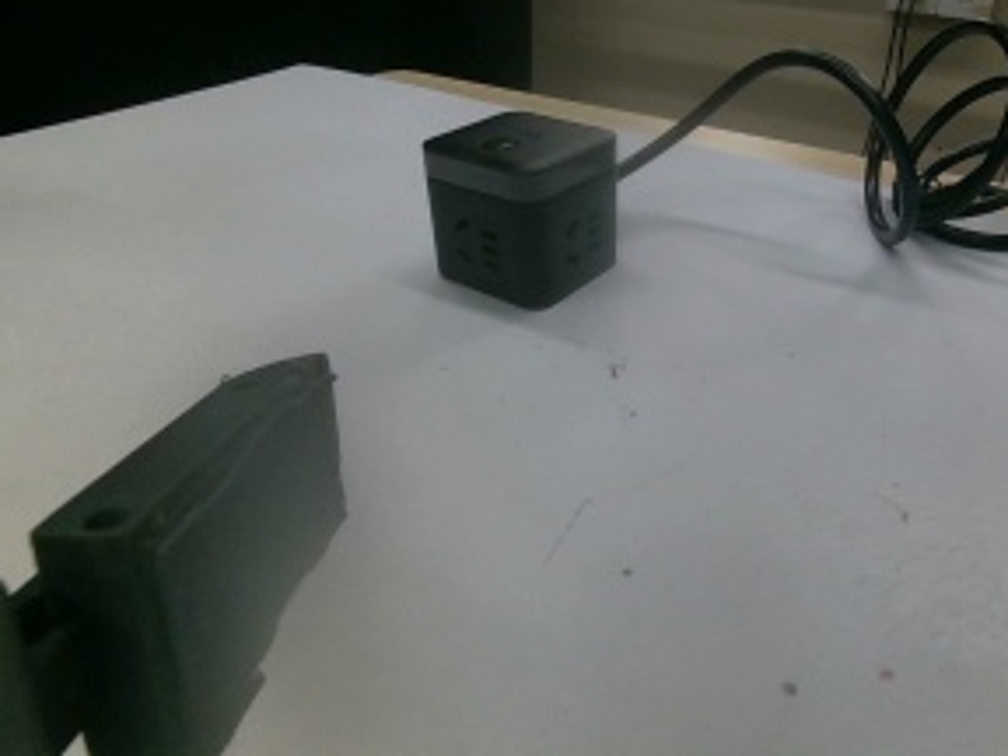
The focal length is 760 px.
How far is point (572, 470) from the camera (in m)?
0.221
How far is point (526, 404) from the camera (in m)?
0.248
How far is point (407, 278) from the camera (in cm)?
32.2
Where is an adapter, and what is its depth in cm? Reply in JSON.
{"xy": [523, 169], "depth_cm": 27.0}
